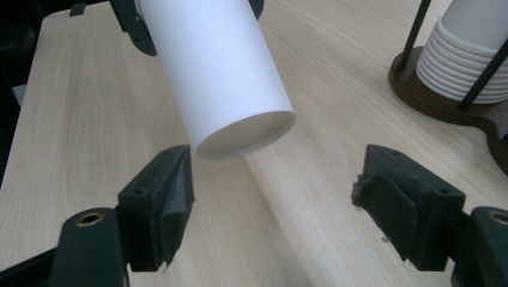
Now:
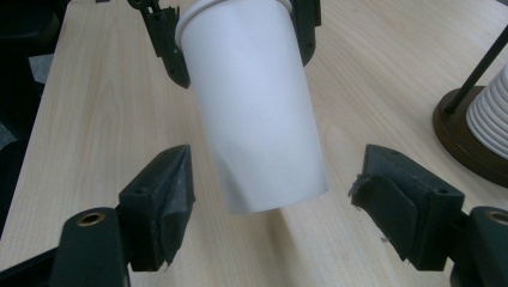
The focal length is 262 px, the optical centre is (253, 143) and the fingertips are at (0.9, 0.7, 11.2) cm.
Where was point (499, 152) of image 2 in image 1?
[445, 94]
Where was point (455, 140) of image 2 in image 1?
[410, 91]
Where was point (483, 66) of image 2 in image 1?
[418, 20]
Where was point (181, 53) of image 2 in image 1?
[143, 20]
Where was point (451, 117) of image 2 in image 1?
[403, 73]
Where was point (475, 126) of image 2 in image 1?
[423, 75]
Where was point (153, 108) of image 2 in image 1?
[132, 97]
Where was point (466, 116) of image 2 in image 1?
[416, 70]
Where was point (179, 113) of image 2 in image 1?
[156, 99]
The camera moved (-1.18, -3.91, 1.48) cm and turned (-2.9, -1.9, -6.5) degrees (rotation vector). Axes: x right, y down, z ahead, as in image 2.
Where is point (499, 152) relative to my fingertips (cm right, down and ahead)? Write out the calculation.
In image 1: (445, 94)
Lens distortion: small
Without the rotation = (445, 94) rotated by (2.9, 1.9, 6.5) degrees = (466, 102)
Shift in y = 102 - 152 = -50 px
Pixels from centre = 102 - 143 = -41 px
Depth = (focal length · move down - pixels from centre · move ahead) / shift = (262 · (-3.91) - (-41) · 1.48) / (-50) = (-1024.42 - (-60.68)) / (-50) = -963.74 / (-50) = 19.3 cm
Right of the camera ≈ 18.3 cm
Down from the camera ≈ 0.7 cm
Offset = (right, down, depth) - fingertips = (18.3, 0.7, 19.3) - (0.9, 0.7, 11.2) = (17.4, 0.0, 8.1) cm
Between the fingers? no
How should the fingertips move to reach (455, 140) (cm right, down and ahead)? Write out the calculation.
In image 1: (410, 91)
Lens distortion: small
Without the rotation = (410, 91) rotated by (2.9, 1.9, 6.5) degrees = (430, 95)
Shift in y = 95 - 140 = -45 px
Pixels from centre = 95 - 143 = -48 px
Depth = (focal length · move down - pixels from centre · move ahead) / shift = (262 · (-3.91) - (-48) · 1.48) / (-45) = (-1024.42 - (-71.04)) / (-45) = -953.38 / (-45) = 21.2 cm
Right of the camera ≈ 16.6 cm
Down from the camera ≈ -0.2 cm
Offset = (right, down, depth) - fingertips = (16.6, -0.2, 21.2) - (0.9, 0.7, 11.2) = (15.7, -0.9, 10.0) cm
Between the fingers? no
